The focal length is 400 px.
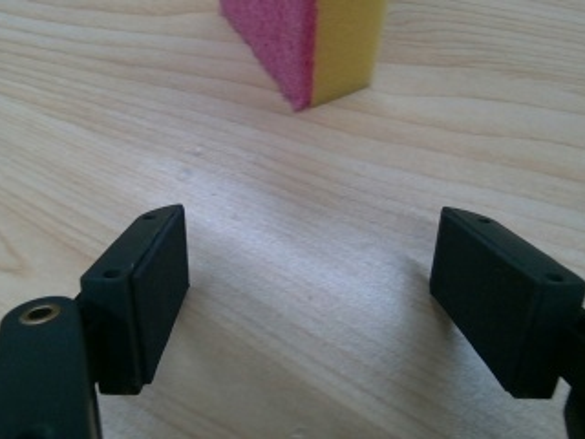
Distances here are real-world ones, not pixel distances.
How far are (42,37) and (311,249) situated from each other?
0.470ft

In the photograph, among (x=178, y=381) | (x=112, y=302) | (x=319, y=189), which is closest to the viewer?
(x=112, y=302)

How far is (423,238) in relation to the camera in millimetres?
116

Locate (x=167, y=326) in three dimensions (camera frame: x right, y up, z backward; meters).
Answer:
(-0.025, -0.021, -0.079)

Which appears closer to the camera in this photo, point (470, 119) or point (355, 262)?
point (355, 262)

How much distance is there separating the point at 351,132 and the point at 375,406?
84mm

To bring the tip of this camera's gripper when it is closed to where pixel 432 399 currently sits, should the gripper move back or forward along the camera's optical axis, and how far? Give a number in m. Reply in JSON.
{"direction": "back", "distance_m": 0.018}

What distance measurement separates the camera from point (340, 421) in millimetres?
92

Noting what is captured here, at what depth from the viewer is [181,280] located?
3.89 inches

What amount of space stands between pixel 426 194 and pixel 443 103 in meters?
0.040

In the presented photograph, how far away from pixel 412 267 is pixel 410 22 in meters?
0.108

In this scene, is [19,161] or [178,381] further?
[19,161]

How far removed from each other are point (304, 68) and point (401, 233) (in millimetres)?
59

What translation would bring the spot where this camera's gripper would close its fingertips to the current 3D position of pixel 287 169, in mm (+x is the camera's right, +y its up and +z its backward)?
(-6, 22, -14)

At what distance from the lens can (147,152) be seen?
0.424ft

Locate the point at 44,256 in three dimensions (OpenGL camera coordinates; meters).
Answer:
(-0.071, -0.011, -0.111)

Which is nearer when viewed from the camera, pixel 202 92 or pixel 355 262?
pixel 355 262

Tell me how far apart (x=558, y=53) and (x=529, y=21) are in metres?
0.021

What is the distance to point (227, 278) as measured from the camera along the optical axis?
4.28 inches

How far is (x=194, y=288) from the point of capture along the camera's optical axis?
0.107m

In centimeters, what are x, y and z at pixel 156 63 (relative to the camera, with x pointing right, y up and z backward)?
(-5.3, 6.0, -15.0)

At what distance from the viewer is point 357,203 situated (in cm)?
12.1

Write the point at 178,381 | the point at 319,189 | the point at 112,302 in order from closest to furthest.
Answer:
the point at 112,302, the point at 178,381, the point at 319,189

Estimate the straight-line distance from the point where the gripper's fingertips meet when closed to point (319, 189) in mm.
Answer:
19

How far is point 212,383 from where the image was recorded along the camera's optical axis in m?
0.095

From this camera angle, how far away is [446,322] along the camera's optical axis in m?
0.104

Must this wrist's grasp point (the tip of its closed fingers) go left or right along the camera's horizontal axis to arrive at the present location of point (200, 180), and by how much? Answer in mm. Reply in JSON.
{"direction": "left", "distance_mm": 34}
